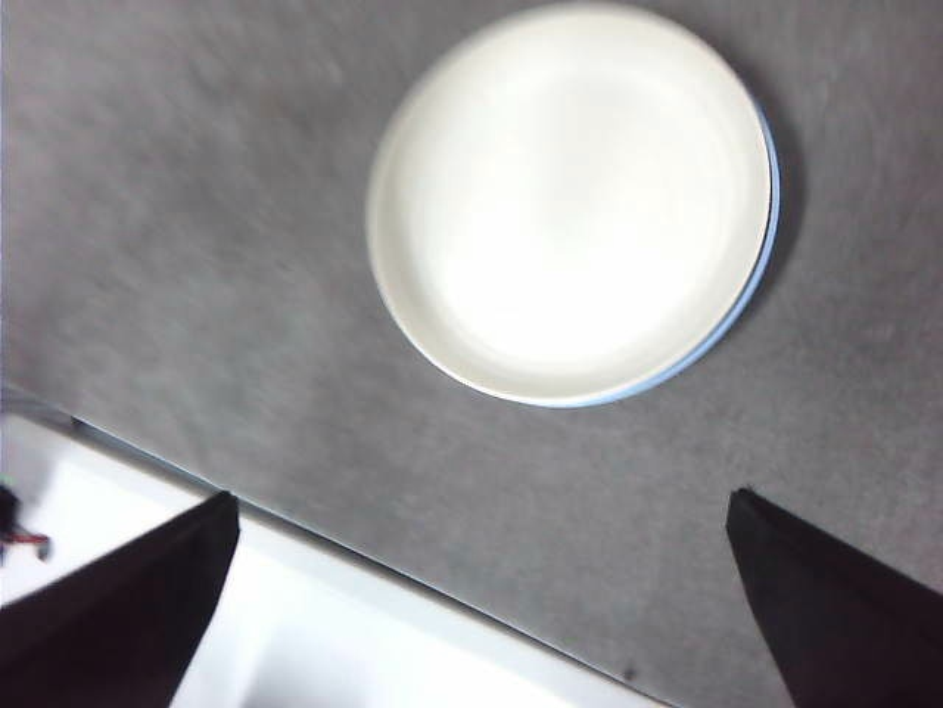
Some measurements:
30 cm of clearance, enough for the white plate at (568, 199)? Yes.
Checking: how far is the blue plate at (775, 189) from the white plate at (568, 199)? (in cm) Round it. 10 cm.
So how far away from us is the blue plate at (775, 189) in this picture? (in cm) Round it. 30 cm.
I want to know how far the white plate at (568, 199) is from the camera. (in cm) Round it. 36 cm.
